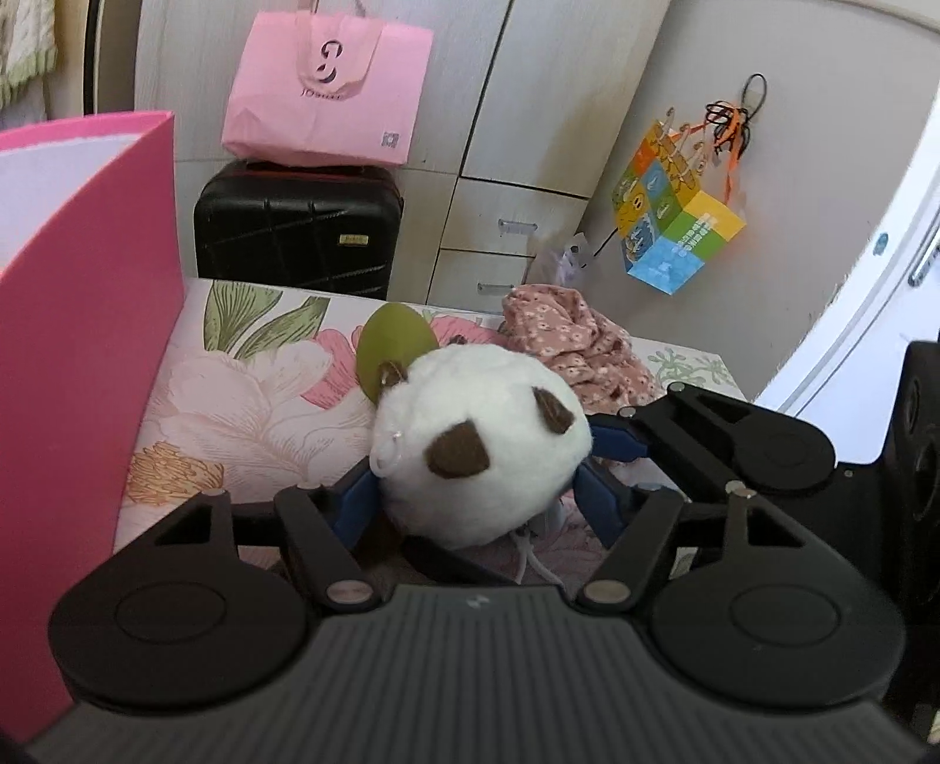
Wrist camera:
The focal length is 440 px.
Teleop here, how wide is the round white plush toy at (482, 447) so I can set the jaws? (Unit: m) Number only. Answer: 0.07
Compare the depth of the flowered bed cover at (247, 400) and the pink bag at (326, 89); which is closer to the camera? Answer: flowered bed cover
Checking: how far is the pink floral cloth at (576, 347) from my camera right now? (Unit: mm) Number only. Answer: 199
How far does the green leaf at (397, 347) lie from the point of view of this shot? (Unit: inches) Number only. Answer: 7
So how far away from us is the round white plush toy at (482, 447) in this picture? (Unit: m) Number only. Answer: 0.13
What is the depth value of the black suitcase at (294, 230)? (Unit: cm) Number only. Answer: 63
